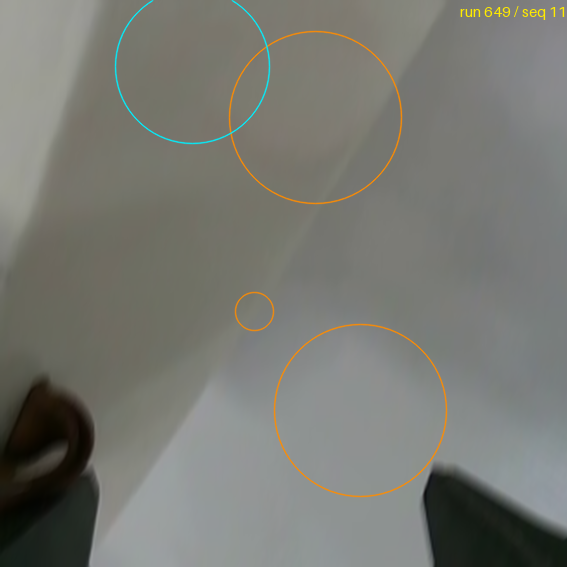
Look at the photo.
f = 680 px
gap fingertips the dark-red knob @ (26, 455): 1.9 inches
